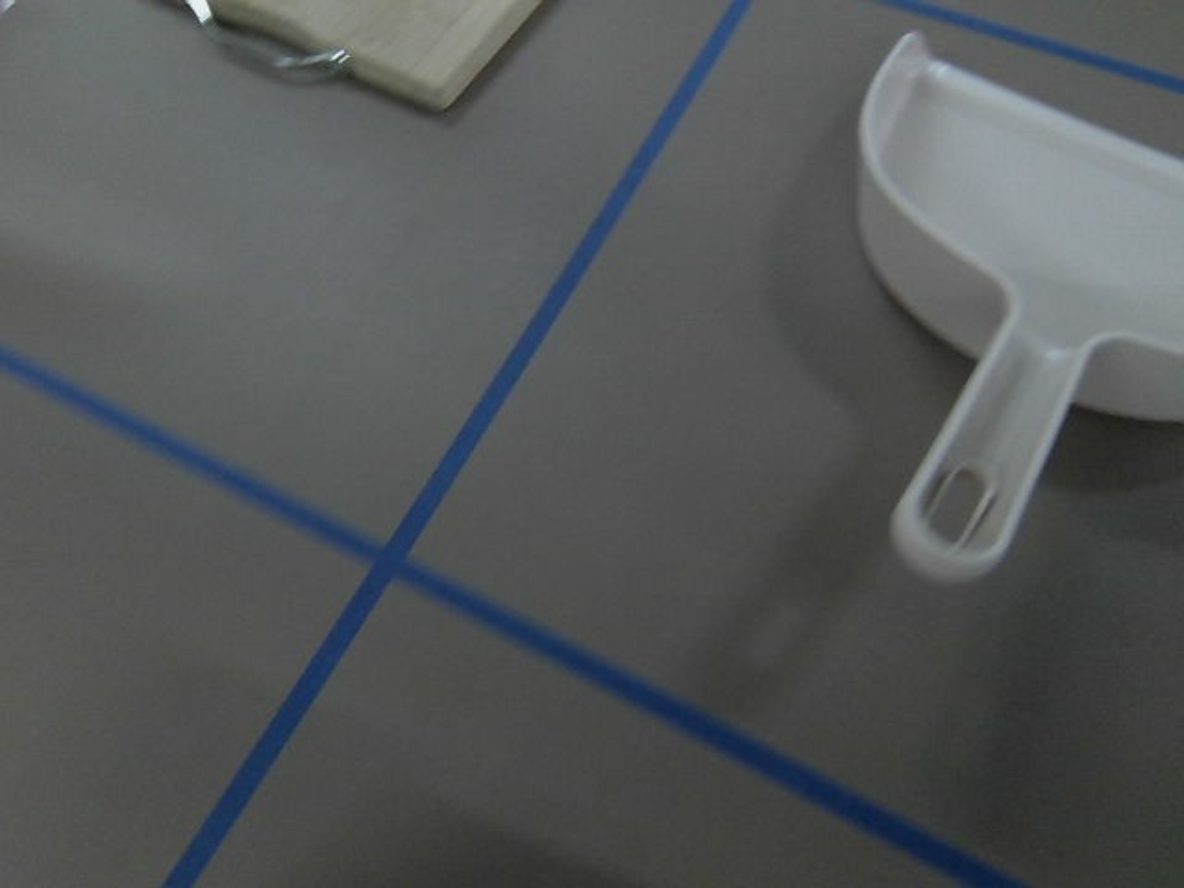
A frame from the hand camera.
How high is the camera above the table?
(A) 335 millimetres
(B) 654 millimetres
A
